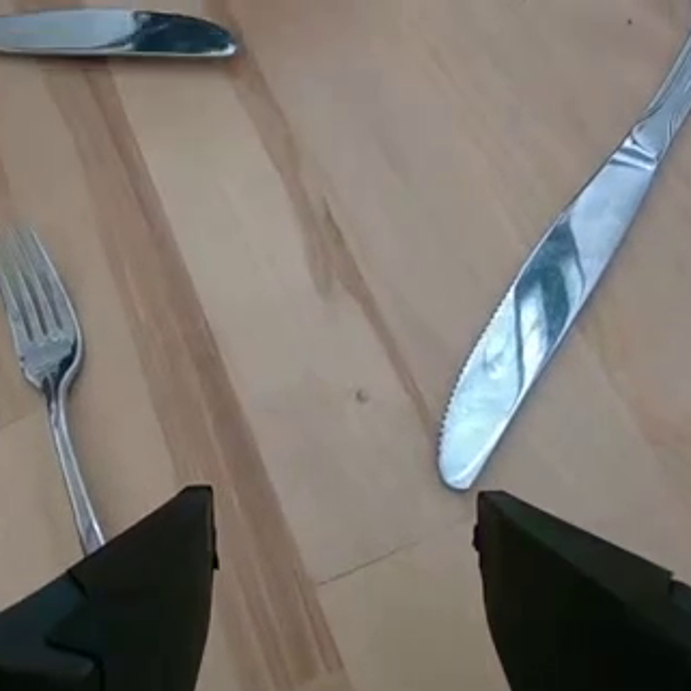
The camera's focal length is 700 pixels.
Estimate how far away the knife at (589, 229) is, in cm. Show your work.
Actual size ≈ 1.7 cm
Opposite edges: (563, 214), (616, 246)
Apparent size = √((616 − 563)² + (246 − 214)²) = 62 px
Distance from the camera = focal length × actual size / apparent size = 700 × 1.7 / 62 = 19.2 cm
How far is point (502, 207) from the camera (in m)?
0.201
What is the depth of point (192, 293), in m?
0.211
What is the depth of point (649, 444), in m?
0.176
